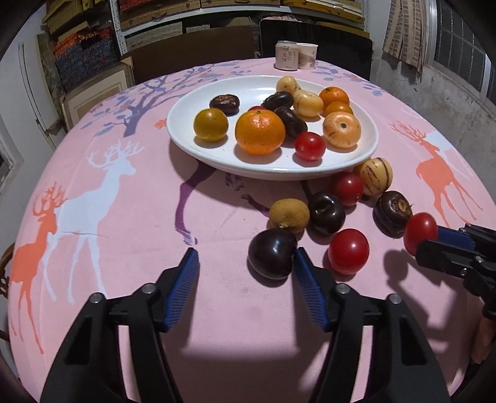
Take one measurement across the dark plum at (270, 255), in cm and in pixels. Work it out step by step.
Real size ≈ 3.1 cm
Opposite edges: (266, 277), (277, 228)
Apparent size = √((277 - 266)² + (277 - 228)²) = 50 px
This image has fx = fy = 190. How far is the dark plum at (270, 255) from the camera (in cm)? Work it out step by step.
Distance = focal length × real size / apparent size = 190 × 3.1 / 50 = 11.8 cm
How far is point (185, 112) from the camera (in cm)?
22.1
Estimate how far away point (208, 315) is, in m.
0.11
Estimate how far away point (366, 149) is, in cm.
15.8
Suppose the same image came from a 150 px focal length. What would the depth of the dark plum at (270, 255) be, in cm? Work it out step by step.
Distance = focal length × real size / apparent size = 150 × 3.1 / 50 = 9.3 cm
